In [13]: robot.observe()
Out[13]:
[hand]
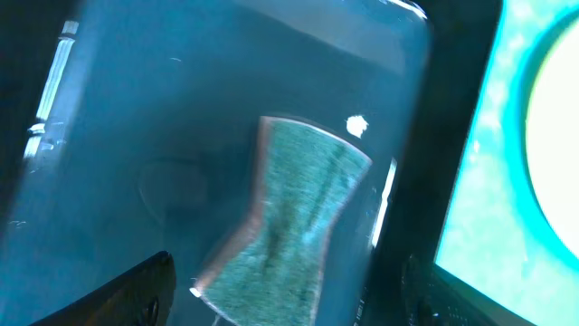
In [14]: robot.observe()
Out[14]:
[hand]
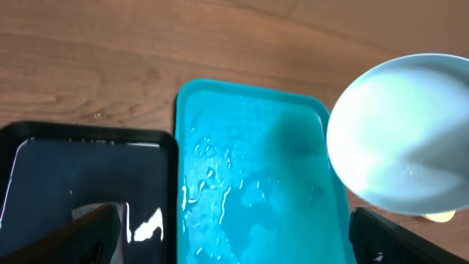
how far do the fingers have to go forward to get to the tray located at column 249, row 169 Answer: 24.3 cm
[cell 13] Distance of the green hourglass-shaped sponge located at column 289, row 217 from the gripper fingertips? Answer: 4.1 cm
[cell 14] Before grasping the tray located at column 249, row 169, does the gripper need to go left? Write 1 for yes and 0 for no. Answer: 0
